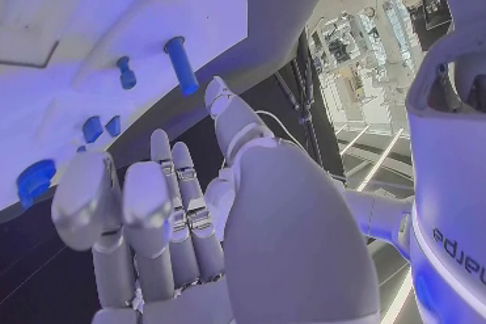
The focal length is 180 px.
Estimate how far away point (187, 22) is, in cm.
13.6
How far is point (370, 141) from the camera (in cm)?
342.4
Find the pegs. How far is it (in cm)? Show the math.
Location: (181, 63)
Opposite edges: (172, 38), (189, 94)
Span in pixels = √((189 - 172)² + (94 - 38)²) = 59 px
Physical span ≈ 4.8 cm
Depth = focal length × physical span / span in pixels = 180 × 4.8 / 59 = 14.6 cm
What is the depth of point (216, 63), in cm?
26.8
